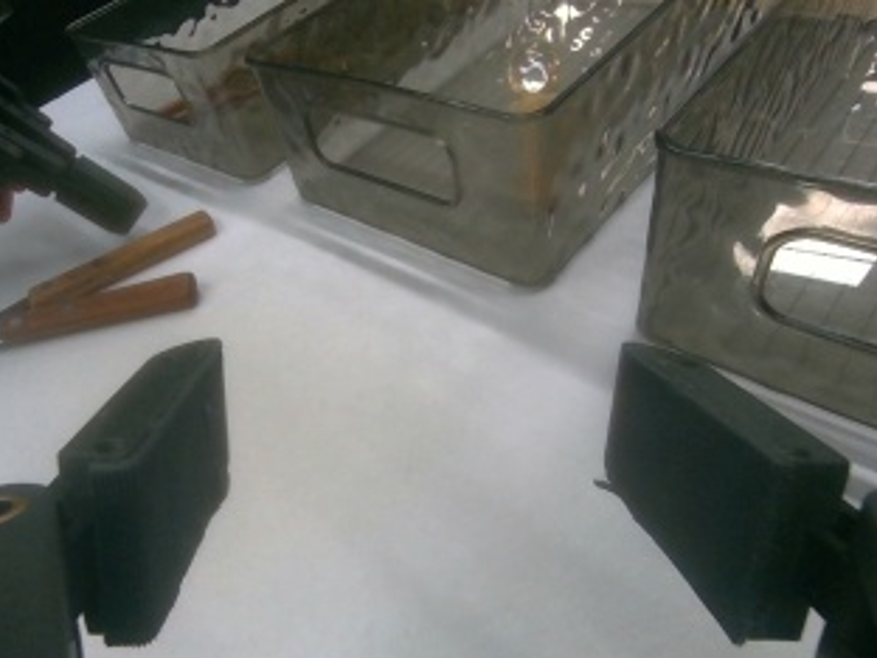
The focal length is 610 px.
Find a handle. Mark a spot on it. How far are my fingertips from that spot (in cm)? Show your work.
Where the fingertips would meet: pixel (409, 385), depth: about 11.2 cm
Handle: pixel (189, 231), depth: about 31.3 cm
Ahead = object depth - fingertip depth = 31.3 - 11.2 = 20.1 cm
Right of the fingertips: about -9.7 cm
Down from the fingertips: about -6.4 cm
Straight-line distance = sqrt(ahead^2 + right^2 + down^2) = sqrt(20.1^2 + (-9.7)^2 + (-6.4)^2) = 23.2 cm
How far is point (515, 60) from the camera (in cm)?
34.8
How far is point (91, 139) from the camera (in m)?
0.440
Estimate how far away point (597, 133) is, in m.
0.216
